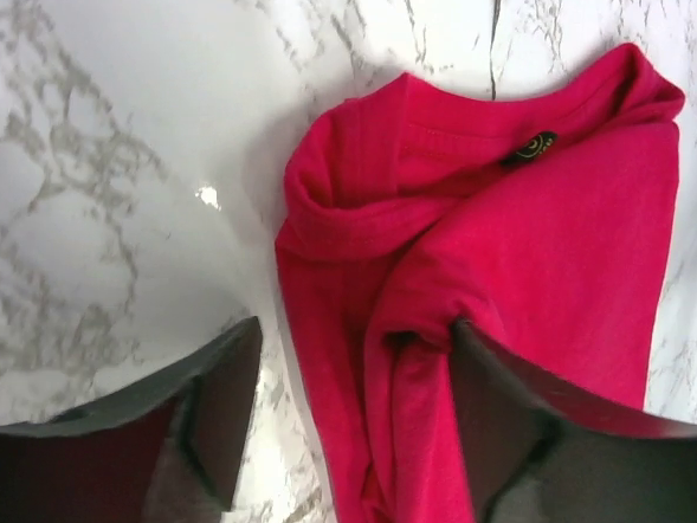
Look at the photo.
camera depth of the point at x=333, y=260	151mm
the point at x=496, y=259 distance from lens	177mm
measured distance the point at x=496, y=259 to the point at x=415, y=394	61mm
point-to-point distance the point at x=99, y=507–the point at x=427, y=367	111mm
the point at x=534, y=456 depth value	74mm
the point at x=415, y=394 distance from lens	155mm
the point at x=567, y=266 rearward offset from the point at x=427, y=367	50mm
